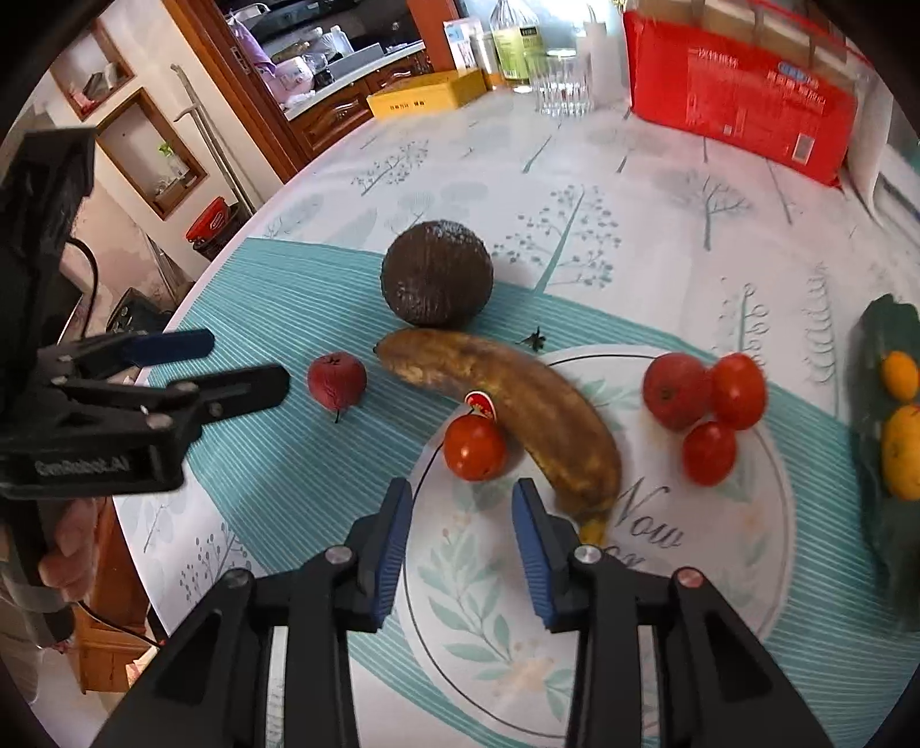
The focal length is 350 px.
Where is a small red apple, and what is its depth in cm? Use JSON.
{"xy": [336, 380], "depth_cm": 18.0}
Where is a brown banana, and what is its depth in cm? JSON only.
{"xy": [506, 403], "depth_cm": 14.3}
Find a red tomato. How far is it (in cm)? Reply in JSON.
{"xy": [474, 448], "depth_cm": 14.8}
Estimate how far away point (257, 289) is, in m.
0.296
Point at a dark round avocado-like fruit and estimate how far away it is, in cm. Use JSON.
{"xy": [437, 279], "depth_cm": 16.2}
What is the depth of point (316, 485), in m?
0.185
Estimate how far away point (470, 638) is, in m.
0.131
